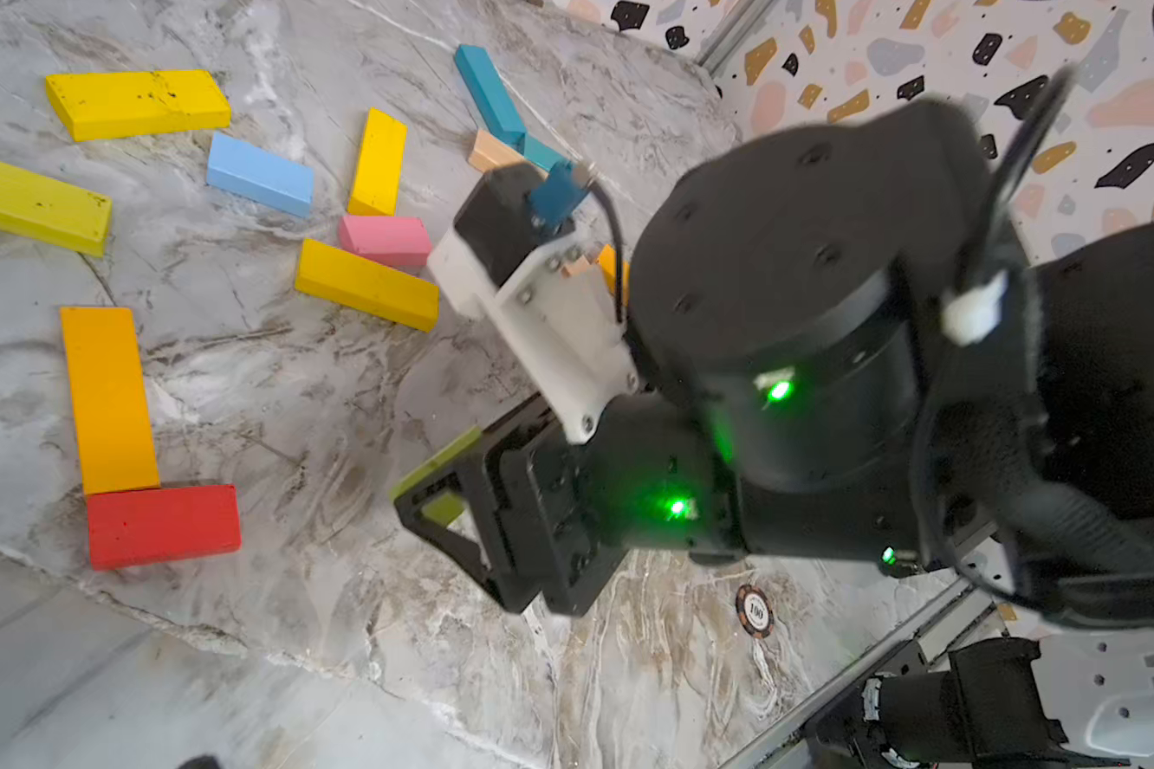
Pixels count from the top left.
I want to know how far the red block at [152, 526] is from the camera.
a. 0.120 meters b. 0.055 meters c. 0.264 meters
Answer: c.
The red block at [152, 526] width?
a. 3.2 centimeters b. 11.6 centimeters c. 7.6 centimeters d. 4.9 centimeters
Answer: a.
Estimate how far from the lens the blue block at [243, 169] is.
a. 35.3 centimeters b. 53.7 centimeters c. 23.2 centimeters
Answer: a.
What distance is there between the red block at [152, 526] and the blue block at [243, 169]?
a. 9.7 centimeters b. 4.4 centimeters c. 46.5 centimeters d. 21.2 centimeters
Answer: d.
